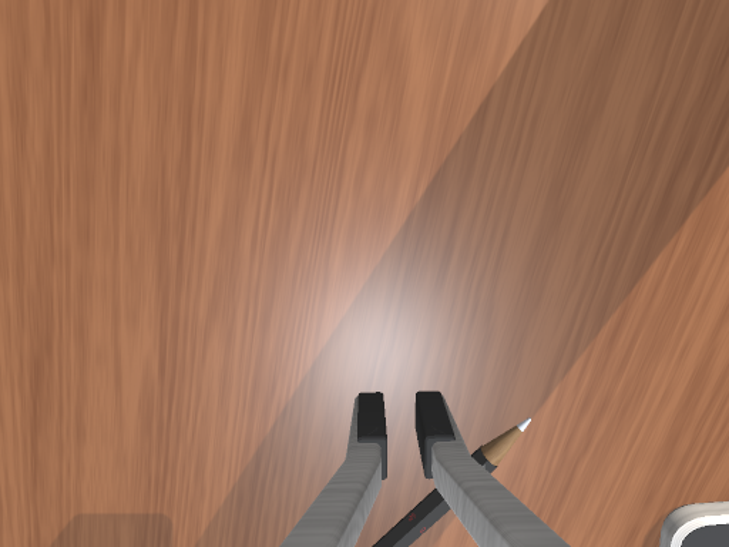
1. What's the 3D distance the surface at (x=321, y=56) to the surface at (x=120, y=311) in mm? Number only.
97
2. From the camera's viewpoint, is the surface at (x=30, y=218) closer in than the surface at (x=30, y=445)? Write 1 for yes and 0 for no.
1
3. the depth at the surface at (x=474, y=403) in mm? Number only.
131
